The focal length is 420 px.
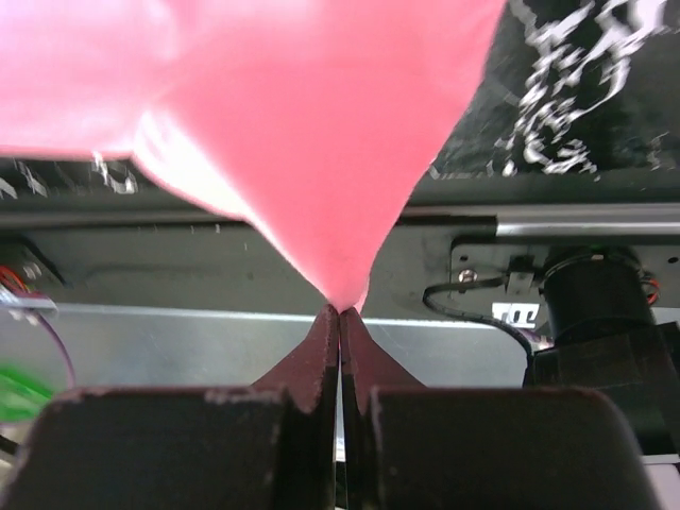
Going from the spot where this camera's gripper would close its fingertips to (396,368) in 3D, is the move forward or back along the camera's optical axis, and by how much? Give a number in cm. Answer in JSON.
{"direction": "back", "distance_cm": 6.1}

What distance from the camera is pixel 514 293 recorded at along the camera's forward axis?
1.113ft

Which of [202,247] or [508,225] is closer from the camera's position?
[508,225]

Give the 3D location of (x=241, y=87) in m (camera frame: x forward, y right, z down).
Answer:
(0.209, -0.052, -0.087)

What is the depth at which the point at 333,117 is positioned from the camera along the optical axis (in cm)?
19.7

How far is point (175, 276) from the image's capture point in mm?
414

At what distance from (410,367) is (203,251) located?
25.7 centimetres

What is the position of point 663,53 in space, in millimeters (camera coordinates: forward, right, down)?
(206, 160, -103)

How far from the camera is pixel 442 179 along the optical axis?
0.930 feet

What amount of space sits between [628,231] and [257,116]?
0.259 meters

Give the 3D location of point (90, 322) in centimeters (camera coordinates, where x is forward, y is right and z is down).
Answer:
(52.2, -32.1, 8.0)

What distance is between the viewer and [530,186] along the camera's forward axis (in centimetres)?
28.0

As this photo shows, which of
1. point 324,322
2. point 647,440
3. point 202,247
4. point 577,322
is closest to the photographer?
point 324,322

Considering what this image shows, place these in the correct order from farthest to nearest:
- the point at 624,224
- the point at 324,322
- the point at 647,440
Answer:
the point at 624,224 → the point at 647,440 → the point at 324,322

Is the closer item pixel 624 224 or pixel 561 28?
pixel 561 28

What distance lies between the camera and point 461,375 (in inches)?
18.41

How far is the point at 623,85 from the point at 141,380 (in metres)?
0.679

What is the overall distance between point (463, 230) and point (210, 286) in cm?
25.1

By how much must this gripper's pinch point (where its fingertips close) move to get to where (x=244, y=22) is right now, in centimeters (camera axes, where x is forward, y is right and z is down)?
(6.1, -4.9, -14.0)

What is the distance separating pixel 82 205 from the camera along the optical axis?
36.7cm

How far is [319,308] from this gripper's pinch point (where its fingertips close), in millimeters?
265

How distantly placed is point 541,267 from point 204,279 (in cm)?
30.3

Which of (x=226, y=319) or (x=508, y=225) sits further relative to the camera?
(x=226, y=319)

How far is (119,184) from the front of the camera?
0.338m

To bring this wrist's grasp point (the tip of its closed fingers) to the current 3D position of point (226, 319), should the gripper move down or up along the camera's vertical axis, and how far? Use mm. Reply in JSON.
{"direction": "down", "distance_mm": 47}

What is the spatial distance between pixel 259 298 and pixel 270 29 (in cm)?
26.2

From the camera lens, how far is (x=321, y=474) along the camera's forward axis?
0.061 metres
